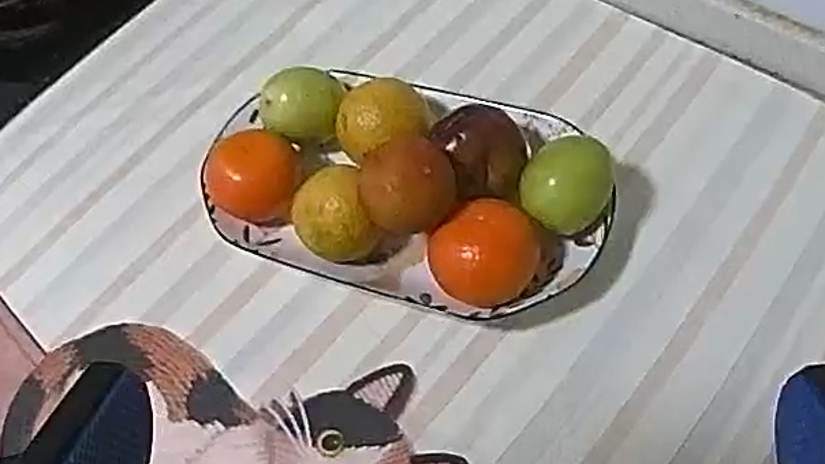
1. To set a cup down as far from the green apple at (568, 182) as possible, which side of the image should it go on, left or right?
Left
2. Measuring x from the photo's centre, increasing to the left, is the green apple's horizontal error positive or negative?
Negative
